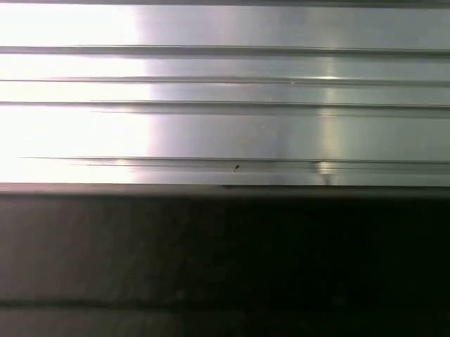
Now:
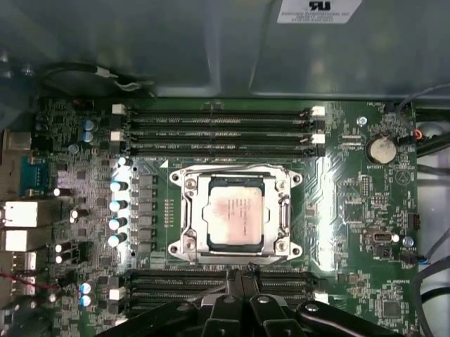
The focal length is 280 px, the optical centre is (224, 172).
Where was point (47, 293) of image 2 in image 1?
out of view
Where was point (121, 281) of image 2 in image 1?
out of view
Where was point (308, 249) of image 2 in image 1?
out of view
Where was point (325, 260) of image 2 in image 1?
out of view
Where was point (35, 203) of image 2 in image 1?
out of view
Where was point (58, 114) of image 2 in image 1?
out of view
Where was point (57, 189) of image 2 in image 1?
out of view
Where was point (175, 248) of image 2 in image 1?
out of view
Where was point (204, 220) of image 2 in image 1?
out of view
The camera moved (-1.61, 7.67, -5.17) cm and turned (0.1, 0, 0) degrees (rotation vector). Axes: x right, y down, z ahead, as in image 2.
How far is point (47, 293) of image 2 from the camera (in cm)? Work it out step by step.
In image 1: out of view, so can't triangulate
Depth by eye ≈ 21.2 cm
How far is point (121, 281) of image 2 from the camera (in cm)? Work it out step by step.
In image 1: out of view, so can't triangulate
Depth by eye ≈ 20.2 cm
